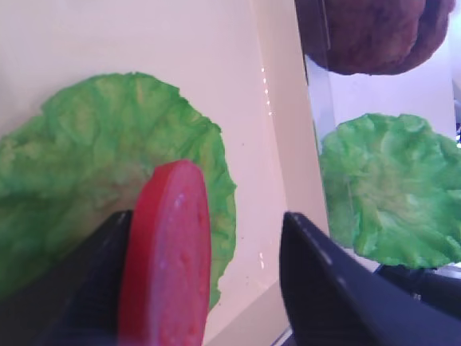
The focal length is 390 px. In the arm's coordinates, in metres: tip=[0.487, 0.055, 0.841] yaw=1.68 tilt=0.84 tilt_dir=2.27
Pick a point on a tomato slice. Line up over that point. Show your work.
Tomato slice: at (169, 257)
Going straight down, the gripper lands at: (134, 213)
Offset right in the image ≈ -0.019 m (measured parallel to the ground, though from here the point appears right of the landing spot)
Offset up in the image ≈ -0.005 m
Image right, in the arm's axes = (cos(yaw), sin(yaw)) = (cos(1.68), sin(1.68)) = (-0.109, 0.994)
Image up, in the arm's axes = (-sin(yaw), cos(yaw)) = (-0.994, -0.109)
Move = offset right * image right + offset up * image up = -0.019 * (-0.109, 0.994) + (-0.005) * (-0.994, -0.109) = (0.007, -0.018) m
Target = tip + move = (0.487, 0.055) + (0.007, -0.018) = (0.494, 0.037) m
Distance to move = sqrt(0.007^2 + (-0.018)^2) = 0.019 m
Already lined up (within 0.02 m)? 0.019 < 0.02, so yes
